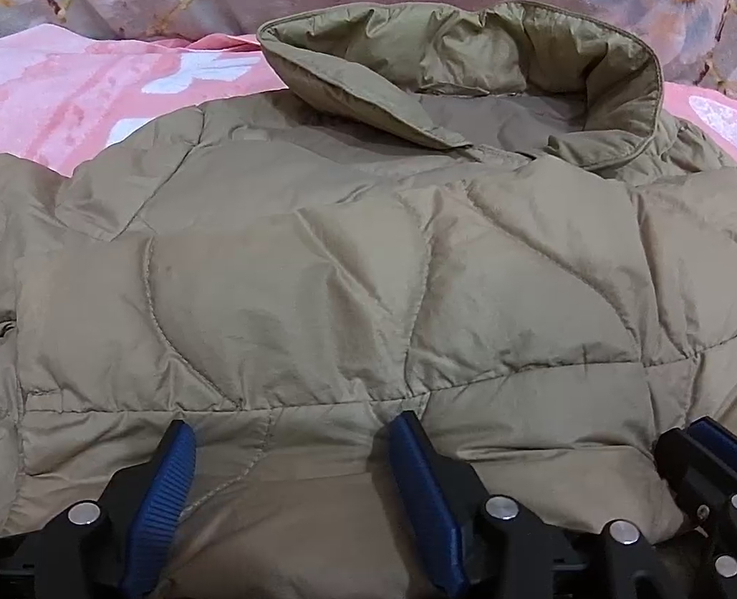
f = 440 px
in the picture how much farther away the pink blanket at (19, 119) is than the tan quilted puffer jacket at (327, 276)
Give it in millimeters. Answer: 121 mm
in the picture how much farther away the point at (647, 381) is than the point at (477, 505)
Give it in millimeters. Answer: 49 mm
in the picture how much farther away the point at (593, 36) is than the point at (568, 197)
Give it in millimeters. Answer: 57 mm
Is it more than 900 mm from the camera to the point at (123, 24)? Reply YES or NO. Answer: NO
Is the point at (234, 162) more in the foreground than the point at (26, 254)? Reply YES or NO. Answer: NO
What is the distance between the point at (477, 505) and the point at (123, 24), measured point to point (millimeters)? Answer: 537 mm
